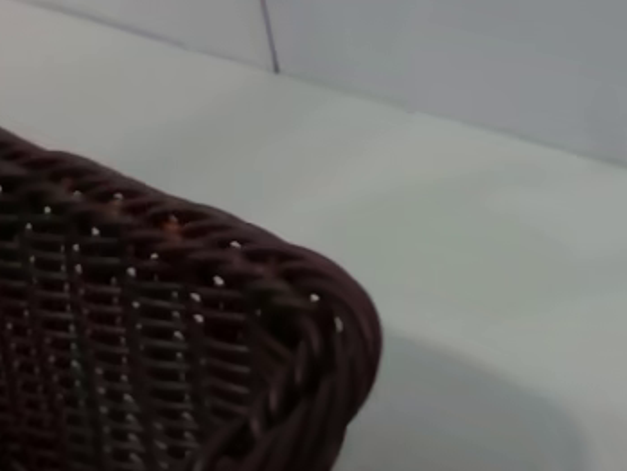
Does pixel (473, 455) fall at a range of less than 0.9 m from the camera?
A) No
B) Yes
B) Yes
What's the camera's distance to pixel (421, 72)?
A) 0.390 m
B) 0.129 m
C) 0.678 m
D) 0.225 m
C) 0.678 m
Which of pixel (44, 344) and pixel (473, 126) is at the greater distance from the camera?
A) pixel (44, 344)
B) pixel (473, 126)
B) pixel (473, 126)
Please report the distance between the lens and pixel (121, 112).
A) 0.416 m
B) 0.126 m
C) 0.755 m
D) 0.229 m
C) 0.755 m
Between pixel (439, 35) and pixel (309, 79), what's the distance?
A) 0.235 m
B) 0.042 m
C) 0.074 m
D) 0.132 m
D) 0.132 m
Which has the larger depth value, pixel (309, 79) or pixel (439, 35)?
A) pixel (439, 35)
B) pixel (309, 79)
B) pixel (309, 79)
How far is it from pixel (421, 72) over to pixel (44, 344)?
A) 0.344 m
B) 0.040 m
C) 0.081 m
D) 0.167 m
A) 0.344 m
